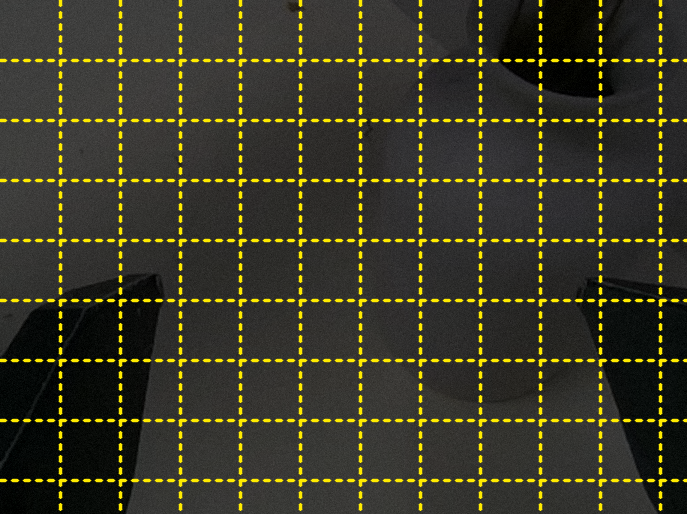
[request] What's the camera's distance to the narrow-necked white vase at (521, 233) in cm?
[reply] I'd say 17.8 cm.
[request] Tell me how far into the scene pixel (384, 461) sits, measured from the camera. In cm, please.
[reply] About 25.0 cm.
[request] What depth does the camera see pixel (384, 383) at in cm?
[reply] Close to 26.5 cm.
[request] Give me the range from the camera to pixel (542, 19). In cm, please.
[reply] It's 17.4 cm away.
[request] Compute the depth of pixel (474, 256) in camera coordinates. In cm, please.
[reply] Depth: 18.8 cm.
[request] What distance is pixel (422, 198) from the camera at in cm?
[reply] Pixel (422, 198) sits about 19.2 cm away.
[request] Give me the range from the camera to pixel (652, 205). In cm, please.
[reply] The camera is 18.6 cm from pixel (652, 205).
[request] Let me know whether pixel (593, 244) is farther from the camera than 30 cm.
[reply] no
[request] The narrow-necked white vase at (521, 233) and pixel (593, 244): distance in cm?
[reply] ~1.9 cm
